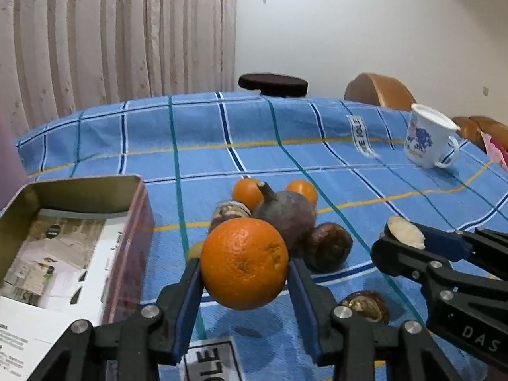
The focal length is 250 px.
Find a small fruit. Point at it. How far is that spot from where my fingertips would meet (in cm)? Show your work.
Where the fingertips would meet: pixel (243, 266), depth: about 13.1 cm
Small fruit: pixel (245, 254), depth: about 10.3 cm
Ahead = object depth - fingertip depth = 10.3 - 13.1 = -2.8 cm
Right of the fingertips: about 0.1 cm
Down from the fingertips: about -1.3 cm
Total distance = sqrt(ahead^2 + right^2 + down^2) = sqrt((-2.8)^2 + 0.1^2 + (-1.3)^2) = 3.1 cm
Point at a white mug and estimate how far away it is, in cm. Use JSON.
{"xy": [430, 129], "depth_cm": 31.4}
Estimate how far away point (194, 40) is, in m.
1.632
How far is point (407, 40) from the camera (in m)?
1.756
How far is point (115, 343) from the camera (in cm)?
6.1
